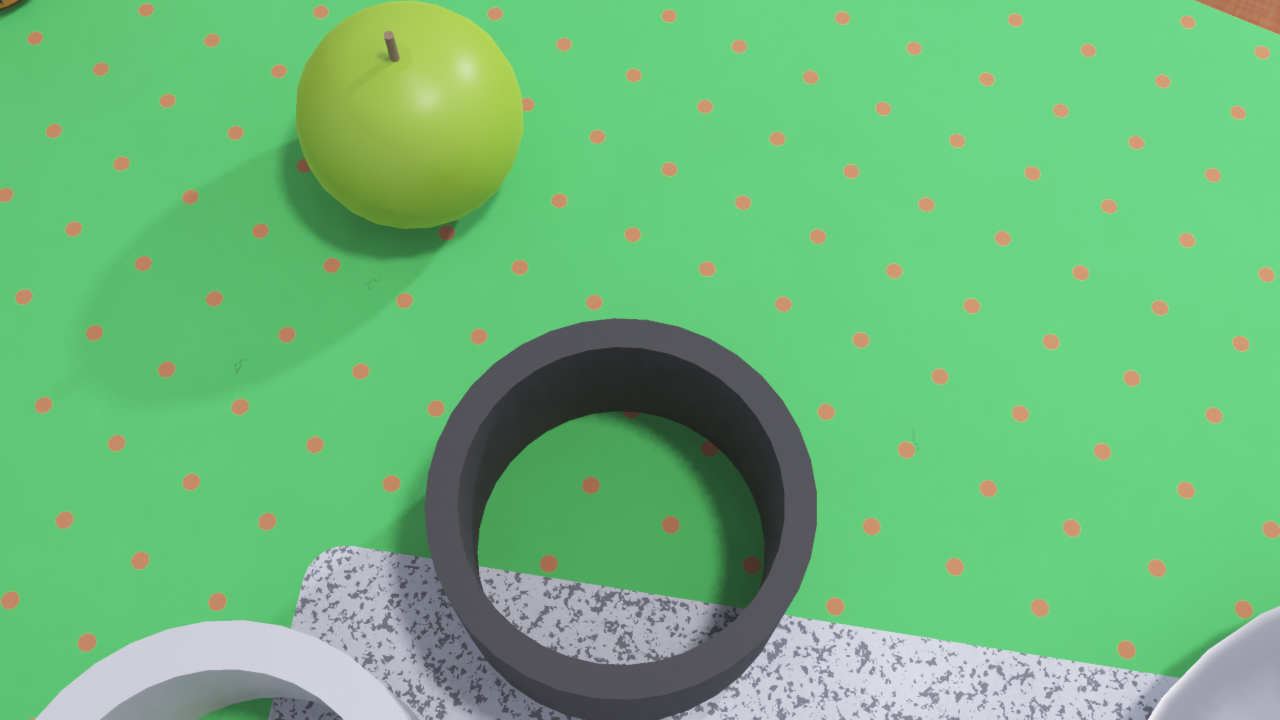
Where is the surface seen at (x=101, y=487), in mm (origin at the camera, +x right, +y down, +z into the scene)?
(-144, 34, 367)

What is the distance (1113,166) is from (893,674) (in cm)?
16.7

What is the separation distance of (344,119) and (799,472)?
0.15 meters

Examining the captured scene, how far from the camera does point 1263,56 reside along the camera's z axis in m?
0.42

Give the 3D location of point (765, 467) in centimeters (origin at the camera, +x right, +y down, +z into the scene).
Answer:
(3.1, 2.7, 33.9)

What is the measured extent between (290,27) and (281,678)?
8.29 inches

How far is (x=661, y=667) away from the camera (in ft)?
1.00

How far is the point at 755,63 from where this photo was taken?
418mm

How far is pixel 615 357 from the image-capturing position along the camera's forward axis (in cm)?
33.8

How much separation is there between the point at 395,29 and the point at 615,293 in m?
0.09

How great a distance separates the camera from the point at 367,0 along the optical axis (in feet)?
1.39

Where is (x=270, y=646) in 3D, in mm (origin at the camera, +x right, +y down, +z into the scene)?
(-82, 64, 305)

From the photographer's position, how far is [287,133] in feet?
1.33

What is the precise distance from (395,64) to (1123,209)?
0.698ft

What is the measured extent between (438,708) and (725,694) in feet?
0.24

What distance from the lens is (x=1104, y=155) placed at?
408 millimetres

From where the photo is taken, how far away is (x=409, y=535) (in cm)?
36.3

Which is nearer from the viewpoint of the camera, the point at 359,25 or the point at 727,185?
the point at 359,25

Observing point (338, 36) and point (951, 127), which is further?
point (951, 127)

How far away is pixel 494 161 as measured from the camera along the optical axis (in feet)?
1.20
